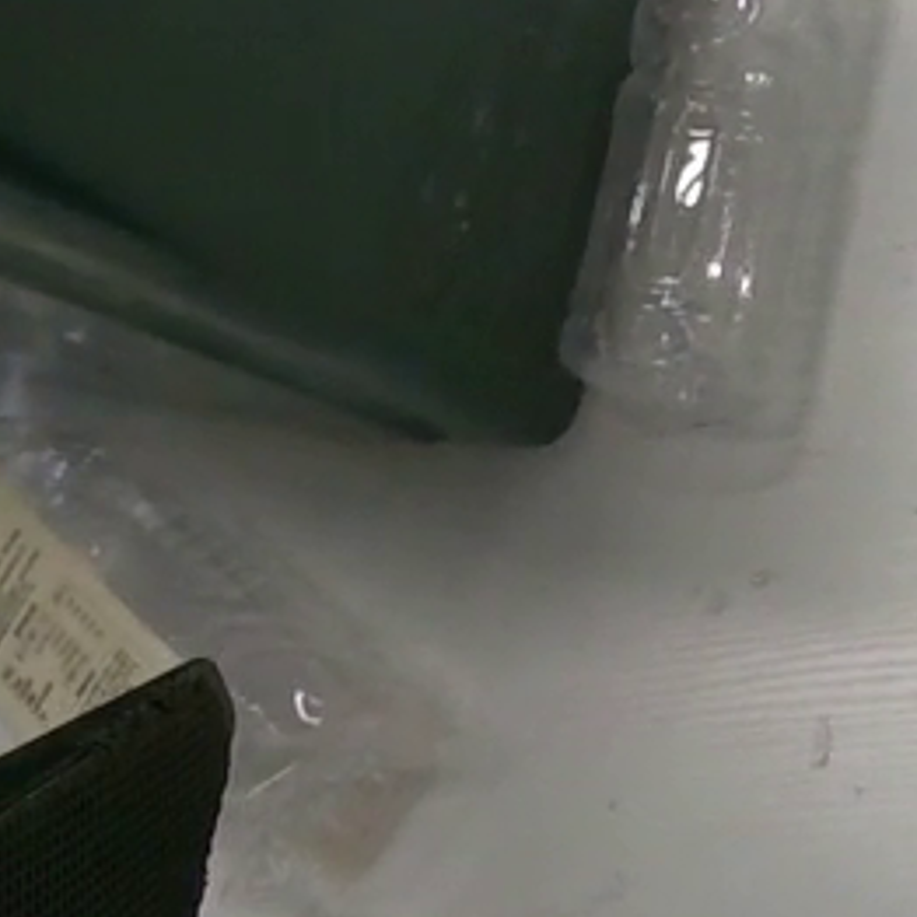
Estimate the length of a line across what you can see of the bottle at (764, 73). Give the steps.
True size ~ 6.9 cm
Edges: (635, 44), (864, 97)
Apparent size = sqrt((864 - 635)**2 + (97 - 44)**2) = 235 px
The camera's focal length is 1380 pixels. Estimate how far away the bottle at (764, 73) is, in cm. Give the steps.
Distance = focal length * true size / apparent size = 1380 * 6.9 / 235 = 40.5 cm
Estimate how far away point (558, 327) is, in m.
0.400
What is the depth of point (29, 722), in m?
0.400
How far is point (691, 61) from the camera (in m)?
0.380
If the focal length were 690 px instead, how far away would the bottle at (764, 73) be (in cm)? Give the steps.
Distance = focal length * true size / apparent size = 690 * 6.9 / 235 = 20.3 cm
